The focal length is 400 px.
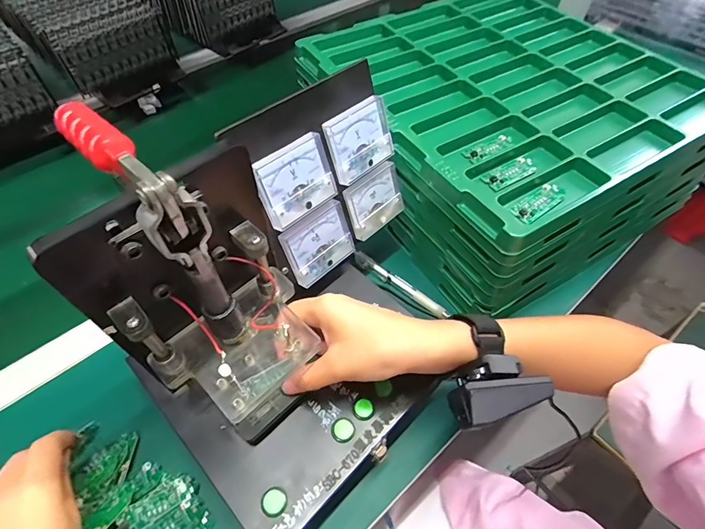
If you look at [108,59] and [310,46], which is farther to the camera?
[108,59]

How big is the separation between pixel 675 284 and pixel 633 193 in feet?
3.96

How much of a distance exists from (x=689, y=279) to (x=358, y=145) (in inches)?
57.59

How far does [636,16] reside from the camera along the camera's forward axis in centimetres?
80.9

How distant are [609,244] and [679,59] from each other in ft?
2.14

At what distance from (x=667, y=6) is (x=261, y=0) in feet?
2.62

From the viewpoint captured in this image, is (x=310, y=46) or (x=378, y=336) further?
(x=310, y=46)

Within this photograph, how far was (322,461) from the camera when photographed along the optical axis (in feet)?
1.01

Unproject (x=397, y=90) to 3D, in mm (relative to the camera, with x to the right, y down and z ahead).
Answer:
(62, -243, 554)

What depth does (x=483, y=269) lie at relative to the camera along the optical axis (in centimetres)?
37.3

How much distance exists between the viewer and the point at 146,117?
2.249ft

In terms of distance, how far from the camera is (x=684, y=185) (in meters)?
0.47

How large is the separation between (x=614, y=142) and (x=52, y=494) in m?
0.58

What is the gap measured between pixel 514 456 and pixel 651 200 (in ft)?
2.72

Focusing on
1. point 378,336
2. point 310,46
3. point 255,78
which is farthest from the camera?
point 255,78

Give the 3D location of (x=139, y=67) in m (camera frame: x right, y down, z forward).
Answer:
(-0.364, -0.336, 0.679)

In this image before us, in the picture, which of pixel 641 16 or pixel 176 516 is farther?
pixel 641 16

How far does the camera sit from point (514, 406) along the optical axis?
0.27 m

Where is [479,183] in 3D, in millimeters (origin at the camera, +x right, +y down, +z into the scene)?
(121, -77, 378)

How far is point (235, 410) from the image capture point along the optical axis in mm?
264

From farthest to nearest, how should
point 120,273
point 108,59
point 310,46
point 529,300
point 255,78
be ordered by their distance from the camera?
point 255,78, point 108,59, point 310,46, point 529,300, point 120,273

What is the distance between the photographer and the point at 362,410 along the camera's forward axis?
0.33 meters

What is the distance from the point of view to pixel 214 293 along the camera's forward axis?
245 mm
